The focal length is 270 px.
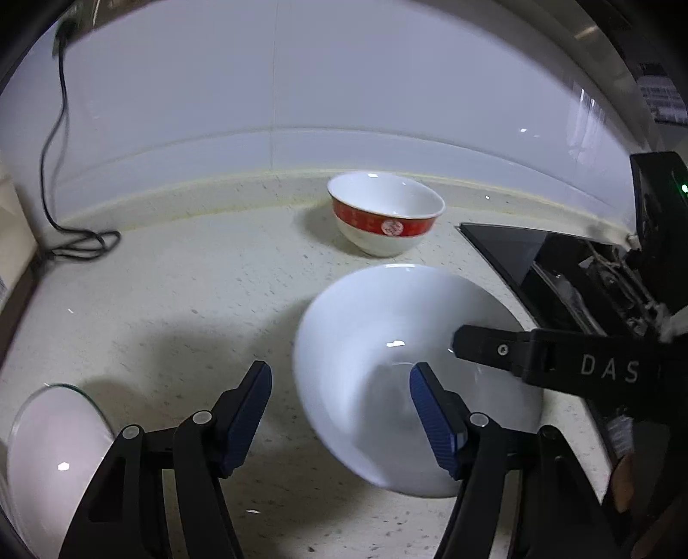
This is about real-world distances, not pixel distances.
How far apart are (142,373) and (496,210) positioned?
516 millimetres

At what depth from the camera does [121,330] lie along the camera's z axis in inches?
6.37

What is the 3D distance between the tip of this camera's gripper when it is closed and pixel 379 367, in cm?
2.6

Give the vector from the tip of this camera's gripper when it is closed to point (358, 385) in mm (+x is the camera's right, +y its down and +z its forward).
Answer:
(10, 13, 3)

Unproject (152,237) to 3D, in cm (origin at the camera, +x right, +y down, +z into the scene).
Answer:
(-22.1, -6.7, 25.3)

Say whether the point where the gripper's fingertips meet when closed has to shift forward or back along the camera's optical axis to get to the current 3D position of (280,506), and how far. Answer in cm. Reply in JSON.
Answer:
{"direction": "back", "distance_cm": 2.9}

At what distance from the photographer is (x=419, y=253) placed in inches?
10.24

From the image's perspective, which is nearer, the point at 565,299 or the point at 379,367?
the point at 379,367

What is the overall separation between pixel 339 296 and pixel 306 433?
0.079 metres

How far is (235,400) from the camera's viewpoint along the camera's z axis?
8.0 cm

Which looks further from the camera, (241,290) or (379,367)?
(241,290)

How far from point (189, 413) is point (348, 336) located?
0.108 m

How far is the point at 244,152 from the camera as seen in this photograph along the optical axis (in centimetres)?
26.7

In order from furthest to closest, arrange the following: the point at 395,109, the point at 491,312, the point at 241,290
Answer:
the point at 395,109 > the point at 241,290 > the point at 491,312

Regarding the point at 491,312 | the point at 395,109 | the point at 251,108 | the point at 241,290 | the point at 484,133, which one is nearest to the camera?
the point at 491,312

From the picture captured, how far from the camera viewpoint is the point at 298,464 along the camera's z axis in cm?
12.0

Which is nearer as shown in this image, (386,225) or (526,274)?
(386,225)

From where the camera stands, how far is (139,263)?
0.220 metres

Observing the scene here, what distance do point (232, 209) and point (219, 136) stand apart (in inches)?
3.68

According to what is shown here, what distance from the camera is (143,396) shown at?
131 mm

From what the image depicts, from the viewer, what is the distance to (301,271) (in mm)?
227

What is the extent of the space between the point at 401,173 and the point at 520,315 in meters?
0.240

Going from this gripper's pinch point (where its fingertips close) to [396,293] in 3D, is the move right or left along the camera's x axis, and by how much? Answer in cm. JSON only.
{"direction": "right", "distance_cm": 3.0}

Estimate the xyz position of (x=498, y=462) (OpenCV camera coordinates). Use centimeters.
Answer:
(4.3, 4.6, 5.2)

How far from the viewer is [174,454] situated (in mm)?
55

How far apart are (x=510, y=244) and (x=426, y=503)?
0.316 metres

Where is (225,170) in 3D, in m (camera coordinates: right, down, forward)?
(-0.137, -0.148, 0.276)
